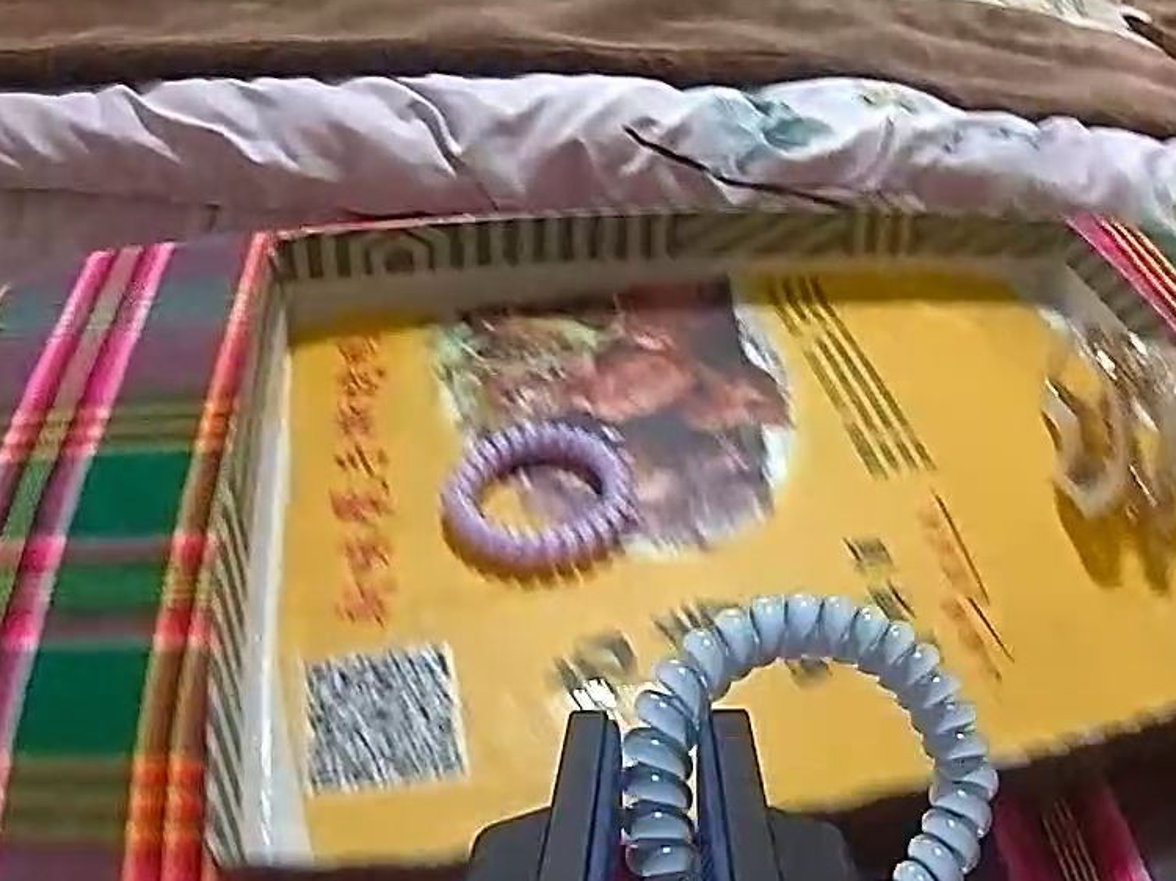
Operator: To spot the loud plaid cloth @ (x=0, y=844) near the beginning of an edge-to-edge sweep of the photo, should the sweep begin at the left or right edge?
Robot: Left.
Operator: After a pan to centre the loud plaid cloth @ (x=0, y=844) that goes twice as far as needed, on which side of centre does the loud plaid cloth @ (x=0, y=844) end up, left or right?
Robot: Right.
